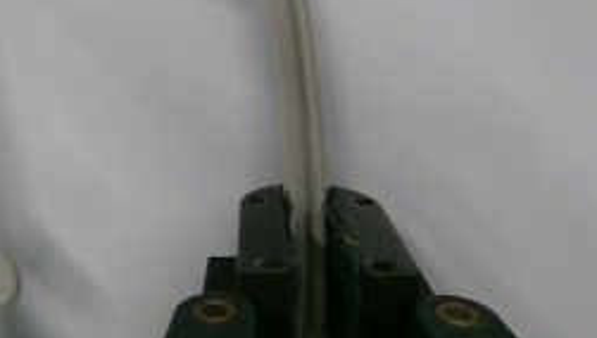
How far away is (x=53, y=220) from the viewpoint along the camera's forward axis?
122 mm

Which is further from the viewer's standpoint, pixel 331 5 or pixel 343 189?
pixel 331 5

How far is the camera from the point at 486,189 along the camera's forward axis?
0.14 m

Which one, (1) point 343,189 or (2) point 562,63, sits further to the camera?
(2) point 562,63

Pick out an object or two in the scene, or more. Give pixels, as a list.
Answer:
- hanger [298, 84]

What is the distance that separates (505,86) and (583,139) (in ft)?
0.08

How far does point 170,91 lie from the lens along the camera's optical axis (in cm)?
13.3

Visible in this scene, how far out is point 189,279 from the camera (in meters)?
0.11

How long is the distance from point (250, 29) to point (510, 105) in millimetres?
74

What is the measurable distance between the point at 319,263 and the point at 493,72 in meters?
0.09

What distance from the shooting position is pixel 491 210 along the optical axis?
0.14 meters

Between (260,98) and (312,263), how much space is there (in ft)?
0.14

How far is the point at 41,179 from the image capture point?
124mm

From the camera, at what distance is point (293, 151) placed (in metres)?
0.11

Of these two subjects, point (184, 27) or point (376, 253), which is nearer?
point (376, 253)

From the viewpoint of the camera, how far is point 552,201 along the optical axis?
0.470 feet

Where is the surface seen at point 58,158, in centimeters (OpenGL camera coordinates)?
(-6.1, 0.3, -12.6)

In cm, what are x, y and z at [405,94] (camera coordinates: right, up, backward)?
(2.8, 2.0, -14.4)
